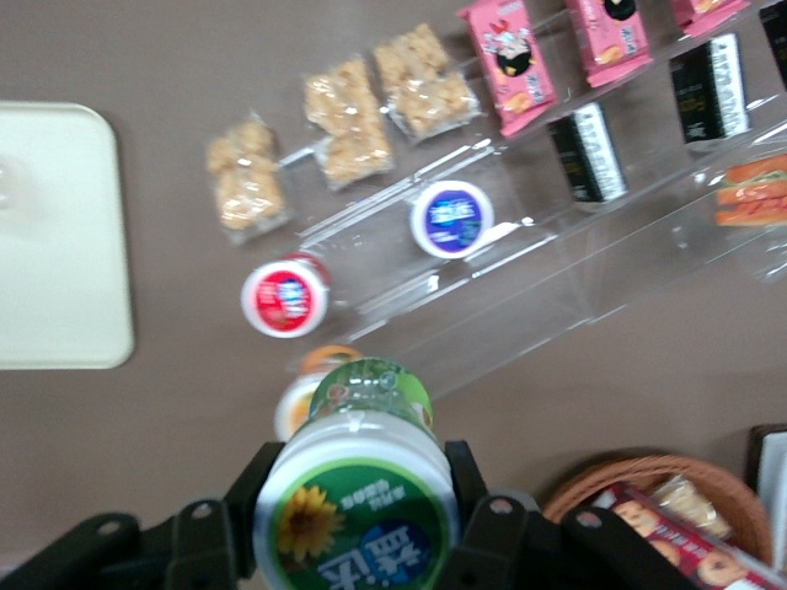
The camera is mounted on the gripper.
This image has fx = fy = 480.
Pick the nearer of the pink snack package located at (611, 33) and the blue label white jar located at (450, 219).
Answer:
The blue label white jar.
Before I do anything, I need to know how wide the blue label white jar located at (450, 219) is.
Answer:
About 58 millimetres.
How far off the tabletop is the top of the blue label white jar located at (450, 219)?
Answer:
About 169 millimetres.
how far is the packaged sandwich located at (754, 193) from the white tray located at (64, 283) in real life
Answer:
About 624 millimetres.
